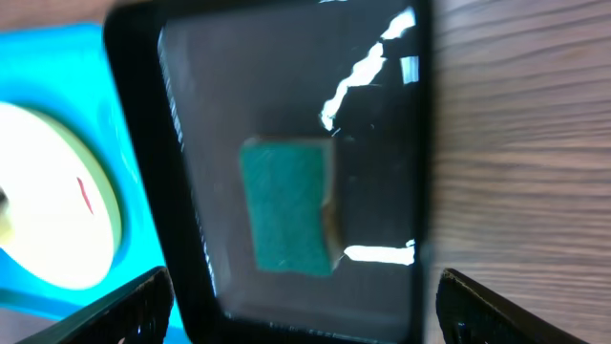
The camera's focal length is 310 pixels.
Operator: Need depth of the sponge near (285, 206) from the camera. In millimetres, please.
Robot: 202
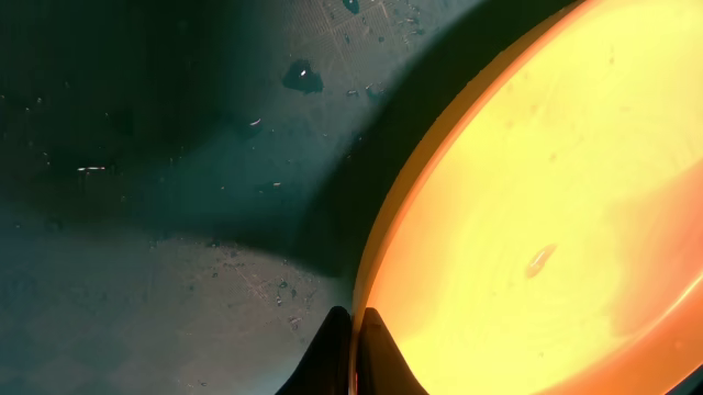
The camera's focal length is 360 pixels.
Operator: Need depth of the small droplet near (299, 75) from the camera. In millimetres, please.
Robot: 80
